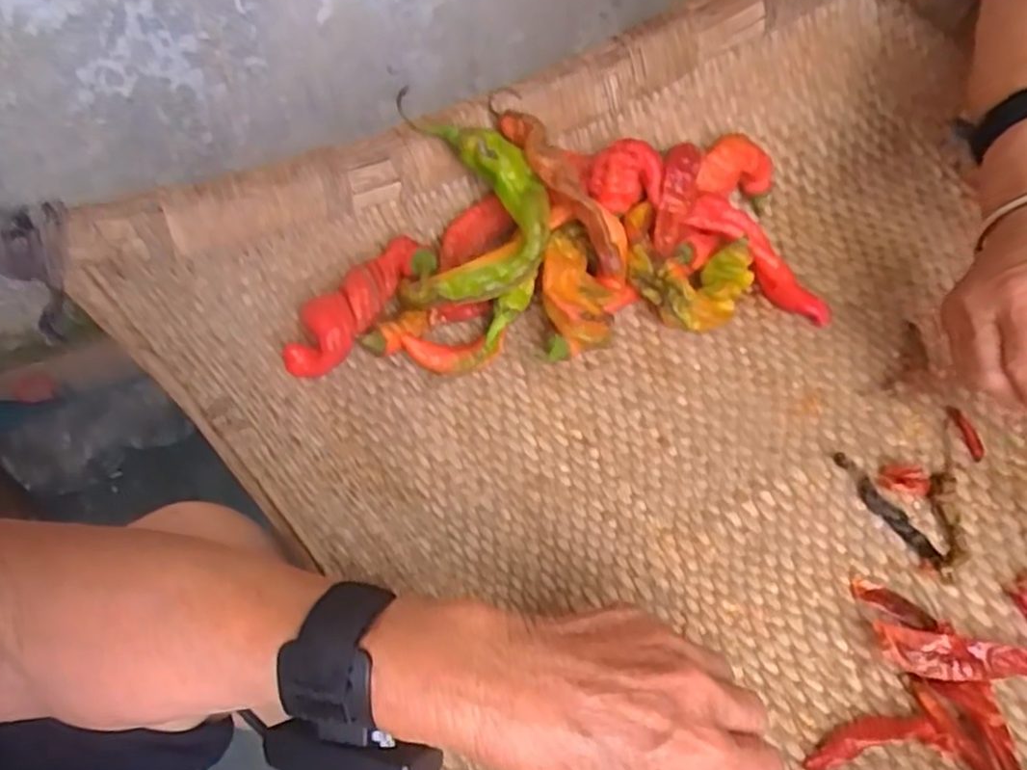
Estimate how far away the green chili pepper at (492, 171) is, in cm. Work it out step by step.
Endpoints: (480, 126), (480, 302)
Actual span ≈ 10.6 cm
Apparent span = 302 − 126 = 176 px
Focal length ≈ 750 px
Depth = focal length × actual span ÷ apparent span = 750 × 10.6 ÷ 176 = 45.2 cm
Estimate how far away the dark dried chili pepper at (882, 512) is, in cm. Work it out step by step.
Endpoints: (832, 455), (942, 568)
Actual span ≈ 8.8 cm
Apparent span = √((942 − 832)² + (568 − 455)²) = 158 px
Depth = focal length × actual span ÷ apparent span = 750 × 8.8 ÷ 158 = 41.8 cm
